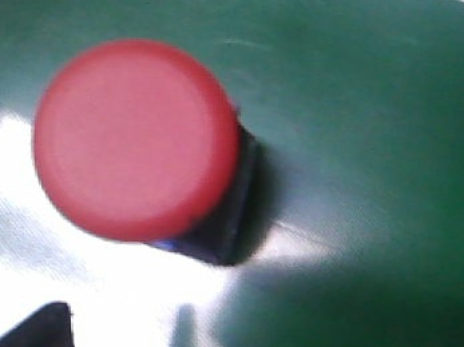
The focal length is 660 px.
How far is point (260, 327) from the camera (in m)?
0.189
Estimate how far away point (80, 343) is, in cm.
18.9
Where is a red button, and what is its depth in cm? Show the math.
Pixel: (137, 132)
Opposite edges: (34, 140), (238, 140)
Size in the image = 238 - 34 = 204 px
Actual size ~ 3.5 cm
Depth = focal length * actual size / size in the image = 660 * 3.5 / 204 = 11.3 cm
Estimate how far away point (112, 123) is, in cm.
11.5
